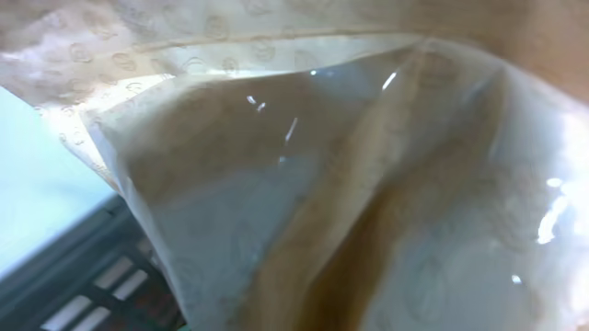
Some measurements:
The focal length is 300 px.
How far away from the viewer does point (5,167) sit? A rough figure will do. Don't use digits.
two hundred forty-four millimetres
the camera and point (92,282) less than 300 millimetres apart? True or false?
true
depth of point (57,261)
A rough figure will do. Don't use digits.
two hundred five millimetres
